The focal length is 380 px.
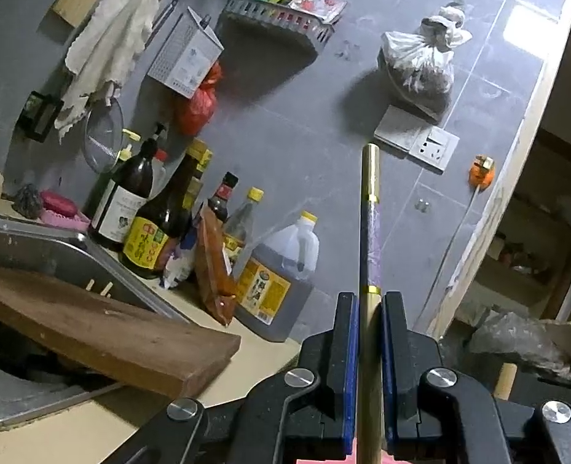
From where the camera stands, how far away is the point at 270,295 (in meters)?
0.708

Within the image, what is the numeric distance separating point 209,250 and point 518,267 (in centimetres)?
185.1

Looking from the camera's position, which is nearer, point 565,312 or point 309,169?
point 309,169

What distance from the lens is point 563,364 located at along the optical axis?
100.9 cm

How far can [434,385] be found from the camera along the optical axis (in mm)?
73

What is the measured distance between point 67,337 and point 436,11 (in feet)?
3.233

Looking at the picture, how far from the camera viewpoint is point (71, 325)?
32.6cm

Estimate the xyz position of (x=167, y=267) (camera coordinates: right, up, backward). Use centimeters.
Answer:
(-22.8, -6.9, -69.9)

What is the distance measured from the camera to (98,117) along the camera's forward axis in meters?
0.669

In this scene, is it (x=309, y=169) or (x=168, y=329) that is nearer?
(x=168, y=329)

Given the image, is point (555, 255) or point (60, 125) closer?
point (60, 125)

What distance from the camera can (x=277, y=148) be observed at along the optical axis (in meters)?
0.841

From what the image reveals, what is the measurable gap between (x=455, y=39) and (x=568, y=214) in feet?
5.471

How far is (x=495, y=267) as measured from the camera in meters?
1.874

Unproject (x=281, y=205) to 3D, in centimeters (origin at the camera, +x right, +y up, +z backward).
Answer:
(-0.8, 5.7, -82.4)

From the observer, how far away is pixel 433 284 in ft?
2.392

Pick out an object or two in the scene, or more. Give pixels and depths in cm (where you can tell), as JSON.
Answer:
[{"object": "sink", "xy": [25, 236]}, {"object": "wooden cutting board", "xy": [86, 334], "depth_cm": 31.2}]

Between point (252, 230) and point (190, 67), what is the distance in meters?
0.381
